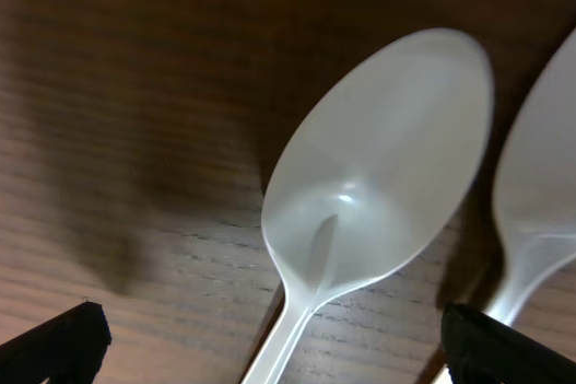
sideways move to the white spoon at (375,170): Right by 0.023 m.
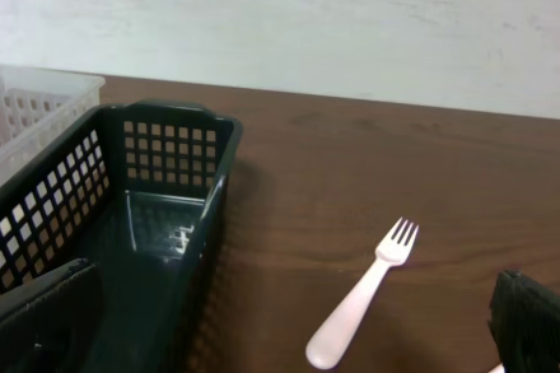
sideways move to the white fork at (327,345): Right by 0.021 m.
